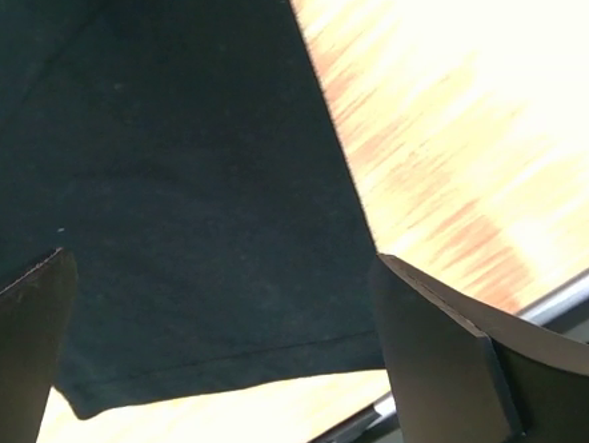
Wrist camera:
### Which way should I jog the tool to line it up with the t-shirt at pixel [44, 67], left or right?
Left

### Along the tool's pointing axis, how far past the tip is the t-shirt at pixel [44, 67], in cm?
9.9 centimeters

